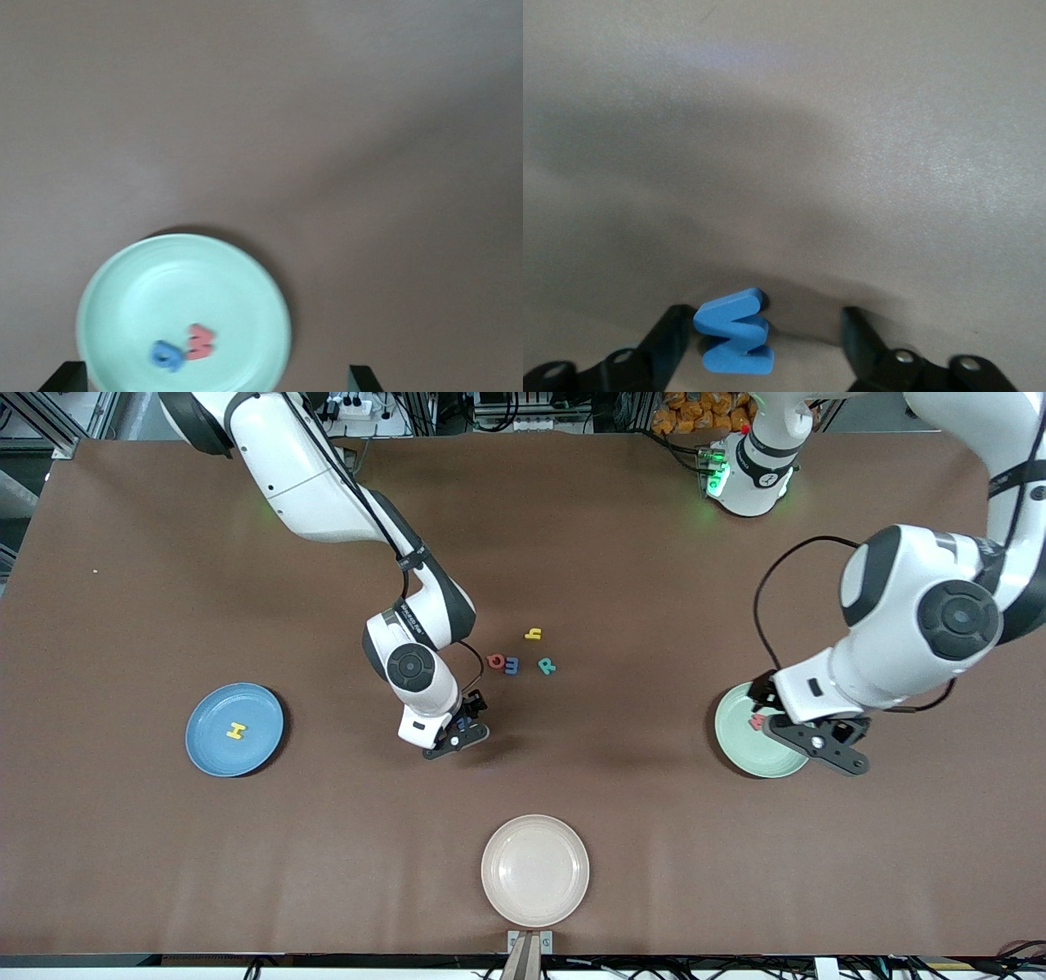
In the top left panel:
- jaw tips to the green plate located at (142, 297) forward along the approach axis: 26.4 cm.
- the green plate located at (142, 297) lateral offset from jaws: 9.2 cm to the left.
